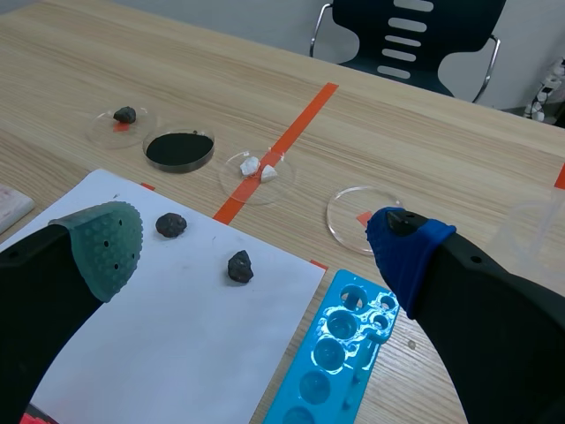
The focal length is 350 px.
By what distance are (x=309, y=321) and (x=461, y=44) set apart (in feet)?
3.345

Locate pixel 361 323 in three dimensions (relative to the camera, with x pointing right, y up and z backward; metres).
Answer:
(0.050, -0.077, -0.235)

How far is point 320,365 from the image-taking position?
21.7 cm

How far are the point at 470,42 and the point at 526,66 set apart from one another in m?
0.804

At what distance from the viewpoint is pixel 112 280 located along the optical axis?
0.109 m

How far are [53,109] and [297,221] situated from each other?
0.395m

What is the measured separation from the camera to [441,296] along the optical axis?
3.56 inches

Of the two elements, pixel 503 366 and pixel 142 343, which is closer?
pixel 503 366

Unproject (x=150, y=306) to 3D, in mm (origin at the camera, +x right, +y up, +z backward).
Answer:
(-125, -87, -312)

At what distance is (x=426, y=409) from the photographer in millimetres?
268

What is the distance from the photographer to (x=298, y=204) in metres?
0.396

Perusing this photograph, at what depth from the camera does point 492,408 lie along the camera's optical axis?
0.074m

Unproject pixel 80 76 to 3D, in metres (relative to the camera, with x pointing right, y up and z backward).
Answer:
(-0.330, 0.214, -0.545)

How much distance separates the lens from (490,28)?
91.5cm

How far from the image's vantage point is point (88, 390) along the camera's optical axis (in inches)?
10.50

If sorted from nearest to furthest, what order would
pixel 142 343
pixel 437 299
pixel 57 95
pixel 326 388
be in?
1. pixel 437 299
2. pixel 326 388
3. pixel 142 343
4. pixel 57 95

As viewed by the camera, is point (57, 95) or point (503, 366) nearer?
point (503, 366)

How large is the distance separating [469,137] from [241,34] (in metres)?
0.970

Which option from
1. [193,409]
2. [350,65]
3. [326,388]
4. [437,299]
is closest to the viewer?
[437,299]

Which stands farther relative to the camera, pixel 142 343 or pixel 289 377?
pixel 142 343

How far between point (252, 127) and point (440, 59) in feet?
2.843

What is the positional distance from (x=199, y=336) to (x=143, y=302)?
64mm

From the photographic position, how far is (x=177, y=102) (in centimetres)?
51.3
